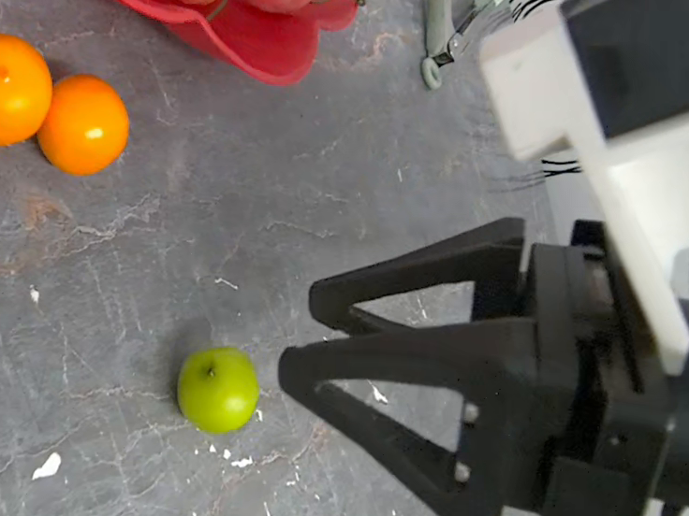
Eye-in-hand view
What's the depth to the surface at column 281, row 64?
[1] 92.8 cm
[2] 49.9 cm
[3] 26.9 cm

[3] 26.9 cm

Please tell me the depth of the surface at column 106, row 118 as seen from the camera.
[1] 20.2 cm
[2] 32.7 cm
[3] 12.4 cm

[1] 20.2 cm

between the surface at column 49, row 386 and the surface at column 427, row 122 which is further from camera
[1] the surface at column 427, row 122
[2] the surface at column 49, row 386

[1] the surface at column 427, row 122

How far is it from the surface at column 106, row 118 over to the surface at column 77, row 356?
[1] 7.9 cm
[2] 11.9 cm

[1] 7.9 cm

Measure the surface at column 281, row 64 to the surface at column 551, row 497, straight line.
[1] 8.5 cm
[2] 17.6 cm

[2] 17.6 cm

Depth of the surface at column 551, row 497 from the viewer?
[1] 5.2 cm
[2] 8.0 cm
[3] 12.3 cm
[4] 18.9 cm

[4] 18.9 cm

